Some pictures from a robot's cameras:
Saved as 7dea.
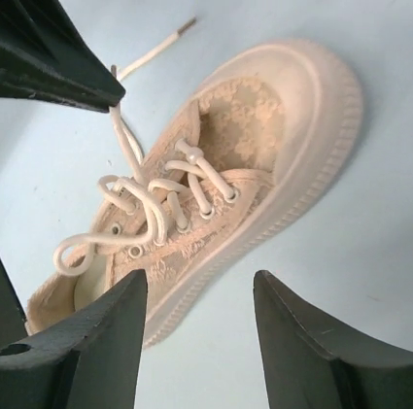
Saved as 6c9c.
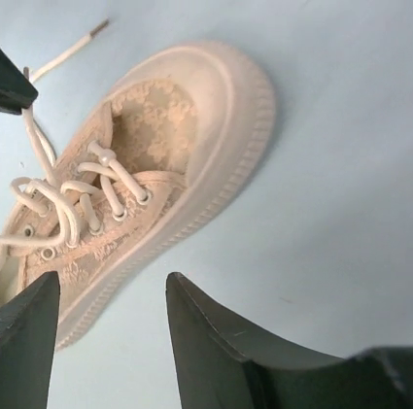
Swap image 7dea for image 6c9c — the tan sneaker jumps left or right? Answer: Left.
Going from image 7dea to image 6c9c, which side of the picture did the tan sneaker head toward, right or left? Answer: Left.
